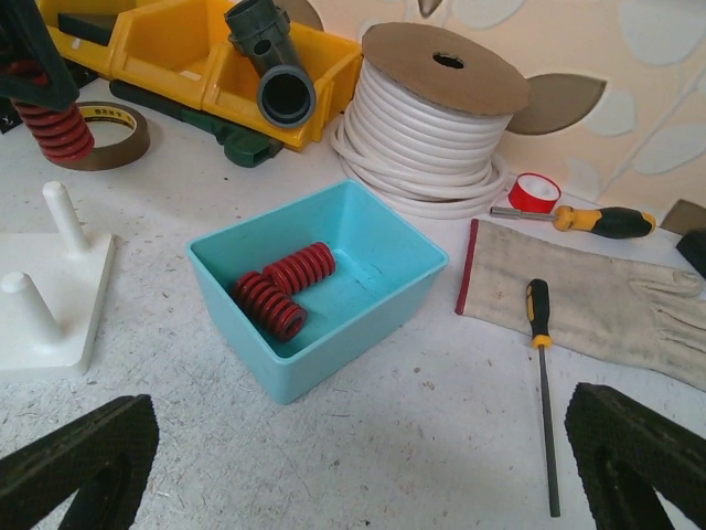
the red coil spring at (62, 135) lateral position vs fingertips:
17.9 cm left
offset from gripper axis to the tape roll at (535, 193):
19.4 cm right, then 6.9 cm down
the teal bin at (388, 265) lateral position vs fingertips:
2.6 cm right
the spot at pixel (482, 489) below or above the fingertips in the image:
below
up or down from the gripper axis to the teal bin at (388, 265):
down
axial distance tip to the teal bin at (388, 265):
23.8 cm
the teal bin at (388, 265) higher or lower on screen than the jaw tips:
higher
